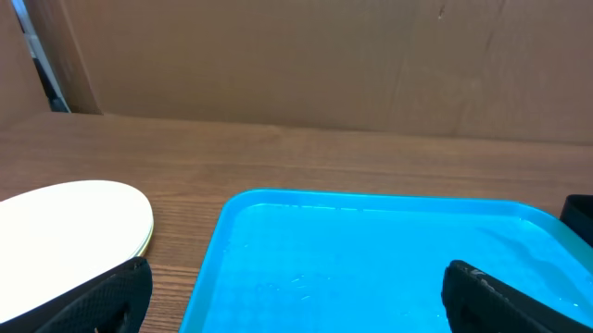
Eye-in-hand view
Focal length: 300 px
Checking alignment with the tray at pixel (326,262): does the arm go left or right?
Right

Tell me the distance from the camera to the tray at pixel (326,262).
307 mm

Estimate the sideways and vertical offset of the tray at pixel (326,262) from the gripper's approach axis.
Right 29 mm / down 150 mm

